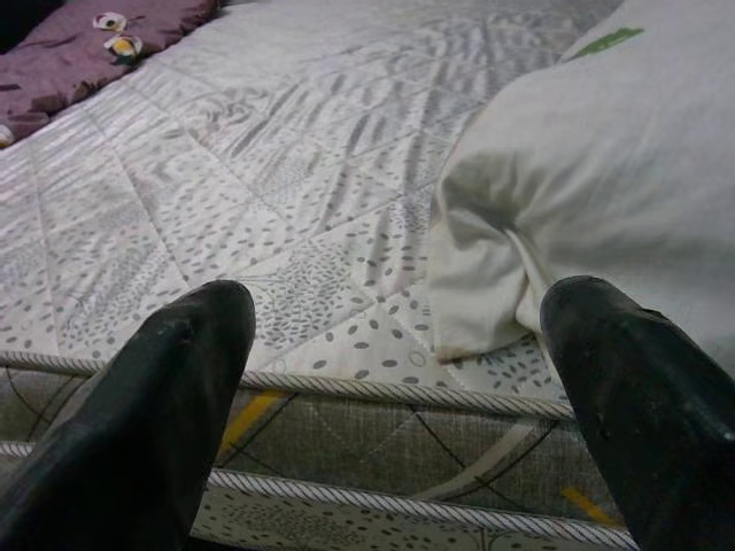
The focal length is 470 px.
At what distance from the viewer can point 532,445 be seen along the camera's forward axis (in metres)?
0.242

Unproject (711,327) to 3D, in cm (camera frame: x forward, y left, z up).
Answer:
(18.9, -13.9, -2.1)

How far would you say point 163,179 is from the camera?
1.717 ft

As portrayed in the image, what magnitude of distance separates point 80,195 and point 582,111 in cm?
52.7

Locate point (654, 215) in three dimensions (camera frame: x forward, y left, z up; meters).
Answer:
(0.194, -0.119, 0.026)

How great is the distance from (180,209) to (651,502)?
46.8cm

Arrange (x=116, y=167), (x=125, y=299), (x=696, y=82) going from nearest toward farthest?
1. (x=696, y=82)
2. (x=125, y=299)
3. (x=116, y=167)

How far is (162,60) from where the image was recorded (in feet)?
3.265

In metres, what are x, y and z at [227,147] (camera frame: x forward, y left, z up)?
(0.565, 0.171, 0.156)

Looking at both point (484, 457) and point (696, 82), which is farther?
point (484, 457)

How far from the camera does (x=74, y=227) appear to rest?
471mm

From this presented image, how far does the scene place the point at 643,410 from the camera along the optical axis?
0.065m

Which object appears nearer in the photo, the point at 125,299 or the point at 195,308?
the point at 195,308

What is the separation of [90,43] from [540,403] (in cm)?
127.1

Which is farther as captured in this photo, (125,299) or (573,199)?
(125,299)

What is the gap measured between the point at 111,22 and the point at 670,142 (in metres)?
1.446

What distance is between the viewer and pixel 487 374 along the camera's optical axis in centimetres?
26.2

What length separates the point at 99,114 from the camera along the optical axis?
2.509 feet

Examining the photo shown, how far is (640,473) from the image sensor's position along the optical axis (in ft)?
0.221

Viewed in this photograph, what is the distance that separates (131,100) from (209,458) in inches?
34.38

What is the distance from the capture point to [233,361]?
0.090m

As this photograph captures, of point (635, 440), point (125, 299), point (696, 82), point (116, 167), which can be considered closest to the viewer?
point (635, 440)

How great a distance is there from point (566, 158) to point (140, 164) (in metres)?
0.520
